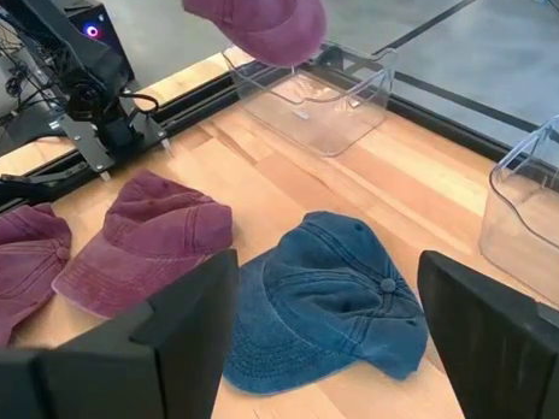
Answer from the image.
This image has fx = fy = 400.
With depth held fixed, what translation aligns the gripper with the little top button at 387,284? A rough figure will do. -> right by 8 cm, down by 17 cm
What forward distance along the tool axis separates the fingertips from the little top button at 387,284? A rough figure will do. -> 27 cm
